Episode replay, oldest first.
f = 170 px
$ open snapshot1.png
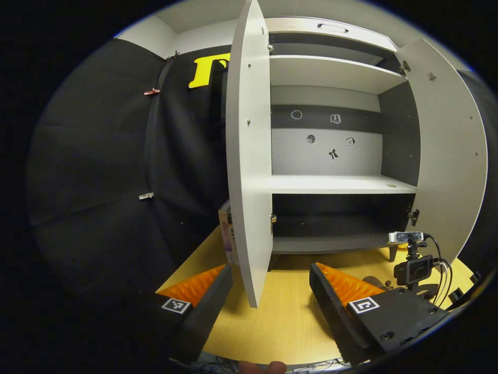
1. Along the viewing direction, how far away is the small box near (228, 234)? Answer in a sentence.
The distance between the lens and the small box near (228, 234) is 57.2 cm.
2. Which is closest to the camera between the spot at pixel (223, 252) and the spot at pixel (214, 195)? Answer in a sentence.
Comparing the spot at pixel (223, 252) and the spot at pixel (214, 195), the smaller distance from the camera belongs to the spot at pixel (223, 252).
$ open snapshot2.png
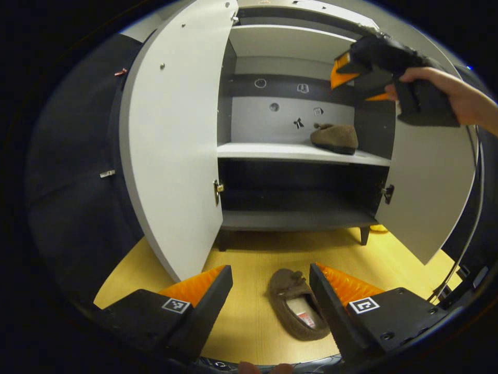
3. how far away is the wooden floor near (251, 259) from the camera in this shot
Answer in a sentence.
The distance from the camera to the wooden floor near (251, 259) is 43.6 cm.
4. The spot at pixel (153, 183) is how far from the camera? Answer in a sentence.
As far as I can tell, the spot at pixel (153, 183) is 15.4 cm from the camera.
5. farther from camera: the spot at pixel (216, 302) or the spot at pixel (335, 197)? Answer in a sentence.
Comparing how far the spot at pixel (216, 302) and the spot at pixel (335, 197) are from the camera, the farther is the spot at pixel (335, 197).
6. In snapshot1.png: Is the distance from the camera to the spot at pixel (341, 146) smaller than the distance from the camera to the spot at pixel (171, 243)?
yes
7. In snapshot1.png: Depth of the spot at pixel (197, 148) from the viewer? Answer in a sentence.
Looking through the camera, the spot at pixel (197, 148) is about 92.2 cm away.
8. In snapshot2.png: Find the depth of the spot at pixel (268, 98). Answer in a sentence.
The depth of the spot at pixel (268, 98) is 54.5 cm.
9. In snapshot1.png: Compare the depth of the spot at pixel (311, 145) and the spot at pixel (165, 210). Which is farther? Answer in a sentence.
As for the spot at pixel (311, 145) and the spot at pixel (165, 210), the farther away is the spot at pixel (165, 210).
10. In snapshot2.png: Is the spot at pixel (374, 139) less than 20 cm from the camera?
no
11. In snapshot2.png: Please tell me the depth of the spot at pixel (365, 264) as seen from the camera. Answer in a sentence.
The distance from the camera to the spot at pixel (365, 264) comes out to 35.3 cm.
